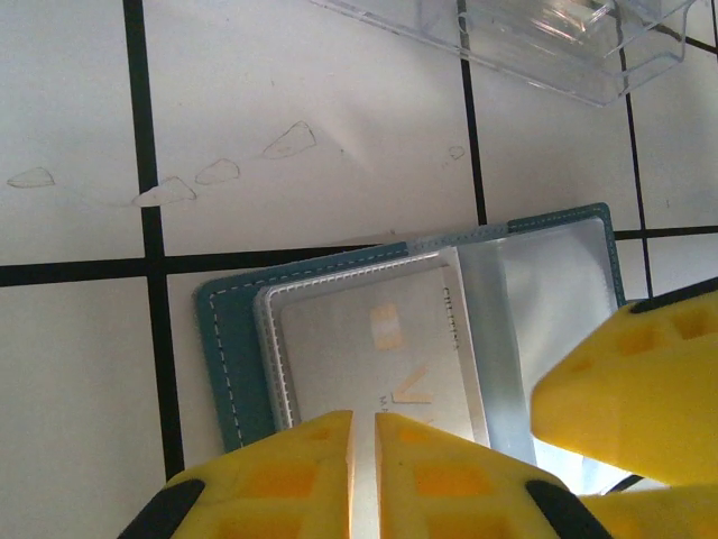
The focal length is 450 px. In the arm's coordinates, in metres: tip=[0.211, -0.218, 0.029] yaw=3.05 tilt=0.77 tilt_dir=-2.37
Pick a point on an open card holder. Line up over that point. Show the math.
Open card holder: at (231, 370)
Going straight down, the gripper lands at: (317, 414)
Offset right in the image ≈ -0.022 m
Offset up in the image ≈ 0.012 m
Image right, in the arm's axes = (cos(yaw), sin(yaw)) = (cos(3.05), sin(3.05)) = (-0.996, 0.091)
Image up, in the arm's axes = (-sin(yaw), cos(yaw)) = (-0.091, -0.996)
Move = offset right · image right + offset up · image up = -0.022 · (-0.996, 0.091) + 0.012 · (-0.091, -0.996) = (0.021, -0.014) m
Goal = tip + move = (0.211, -0.218) + (0.021, -0.014) = (0.232, -0.232) m
Distance to move = √(0.021² + (-0.014)²) = 0.025 m
Lined up before the move (within 0.02 m)? 0.025 ≥ 0.02, so no
